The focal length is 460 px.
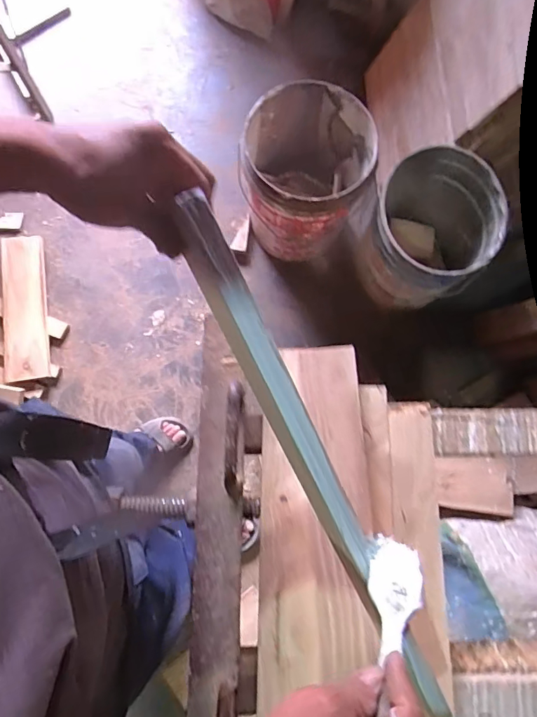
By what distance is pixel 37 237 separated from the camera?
53.37 inches

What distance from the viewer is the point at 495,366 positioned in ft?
4.27

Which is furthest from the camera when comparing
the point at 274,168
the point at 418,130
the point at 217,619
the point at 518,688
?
the point at 274,168

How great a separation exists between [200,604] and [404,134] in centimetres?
121.4

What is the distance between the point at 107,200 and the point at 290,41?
1700mm

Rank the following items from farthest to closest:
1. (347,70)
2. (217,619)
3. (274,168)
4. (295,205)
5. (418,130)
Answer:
(347,70), (274,168), (418,130), (295,205), (217,619)

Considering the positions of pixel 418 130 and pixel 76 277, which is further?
pixel 76 277

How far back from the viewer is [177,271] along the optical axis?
4.495ft

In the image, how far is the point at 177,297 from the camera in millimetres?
1354

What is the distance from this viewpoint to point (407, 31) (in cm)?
126.3

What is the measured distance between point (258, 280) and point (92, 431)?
3.468 ft

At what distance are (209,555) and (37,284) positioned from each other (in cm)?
109.1

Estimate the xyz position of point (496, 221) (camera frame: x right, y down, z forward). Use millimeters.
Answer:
(505, -303, 1024)

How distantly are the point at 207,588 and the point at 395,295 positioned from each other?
89.1 cm

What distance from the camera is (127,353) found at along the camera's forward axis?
1.31 meters

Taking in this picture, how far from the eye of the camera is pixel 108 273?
136.9 cm

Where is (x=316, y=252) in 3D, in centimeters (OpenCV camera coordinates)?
(13.6, -29.9, 130.9)

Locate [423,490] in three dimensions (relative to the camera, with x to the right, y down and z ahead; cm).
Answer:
(19.4, 16.6, 58.1)

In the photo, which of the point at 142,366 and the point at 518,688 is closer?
the point at 518,688

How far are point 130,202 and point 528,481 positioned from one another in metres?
1.17

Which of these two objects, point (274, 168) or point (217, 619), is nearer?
point (217, 619)

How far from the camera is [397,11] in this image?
1.49 meters

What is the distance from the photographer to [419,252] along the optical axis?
130.9 centimetres
